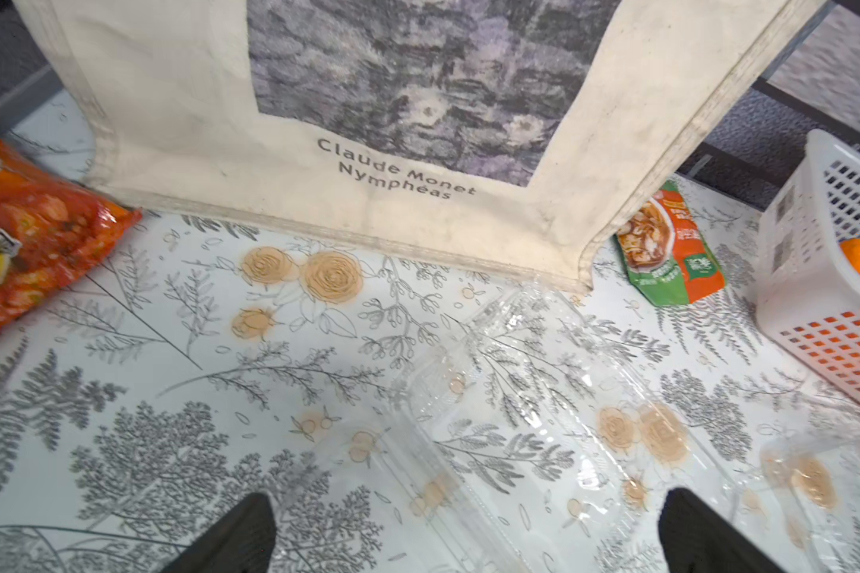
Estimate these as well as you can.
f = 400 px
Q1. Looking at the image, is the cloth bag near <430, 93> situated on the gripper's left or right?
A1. left

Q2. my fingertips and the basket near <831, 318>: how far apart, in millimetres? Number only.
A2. 390

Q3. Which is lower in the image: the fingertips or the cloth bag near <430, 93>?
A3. the fingertips

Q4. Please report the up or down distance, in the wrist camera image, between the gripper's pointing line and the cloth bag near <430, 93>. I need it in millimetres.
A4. up 75

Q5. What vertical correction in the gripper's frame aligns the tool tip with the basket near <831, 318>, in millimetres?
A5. down 89

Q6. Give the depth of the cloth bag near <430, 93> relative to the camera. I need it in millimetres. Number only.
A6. 209

